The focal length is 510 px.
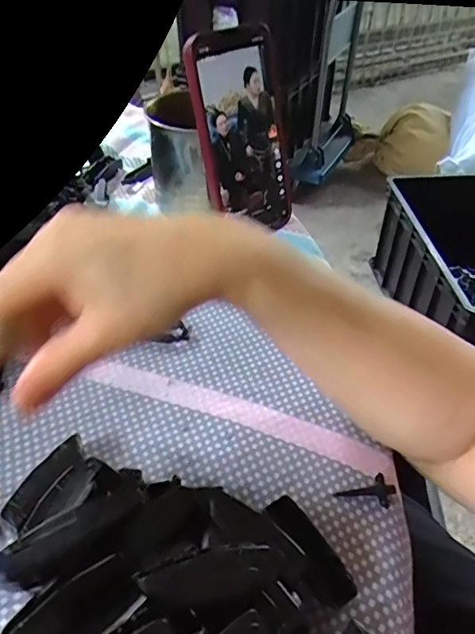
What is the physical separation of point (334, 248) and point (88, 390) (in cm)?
158.5

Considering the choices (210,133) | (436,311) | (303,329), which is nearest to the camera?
(303,329)

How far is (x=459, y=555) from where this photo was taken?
1.398 feet

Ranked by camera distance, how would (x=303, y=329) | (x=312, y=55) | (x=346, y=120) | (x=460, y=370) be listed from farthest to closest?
1. (x=346, y=120)
2. (x=312, y=55)
3. (x=460, y=370)
4. (x=303, y=329)

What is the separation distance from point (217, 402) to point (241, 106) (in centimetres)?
23.8

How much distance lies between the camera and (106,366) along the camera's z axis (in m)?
0.340

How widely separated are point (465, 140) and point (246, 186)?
6.245 feet

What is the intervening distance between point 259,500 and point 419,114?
2221mm

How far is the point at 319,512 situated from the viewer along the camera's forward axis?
0.889 ft

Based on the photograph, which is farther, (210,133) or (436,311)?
(436,311)

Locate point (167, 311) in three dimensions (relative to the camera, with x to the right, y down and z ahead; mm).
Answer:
(-30, -2, 217)

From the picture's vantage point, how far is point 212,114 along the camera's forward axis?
0.391m

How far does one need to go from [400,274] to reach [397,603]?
1311mm

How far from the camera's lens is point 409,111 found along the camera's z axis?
7.077 ft

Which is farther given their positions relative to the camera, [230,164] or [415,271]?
[415,271]

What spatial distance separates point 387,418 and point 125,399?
0.159 meters

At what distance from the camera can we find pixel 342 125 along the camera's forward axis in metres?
2.312

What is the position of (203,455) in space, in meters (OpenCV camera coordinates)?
(-0.019, 0.079, 0.292)

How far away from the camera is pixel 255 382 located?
13.09 inches

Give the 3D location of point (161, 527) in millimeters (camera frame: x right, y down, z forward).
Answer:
(-35, 96, 234)

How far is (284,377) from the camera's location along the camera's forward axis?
33.4cm

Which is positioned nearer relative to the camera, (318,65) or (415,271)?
(415,271)

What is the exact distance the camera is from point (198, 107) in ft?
1.275
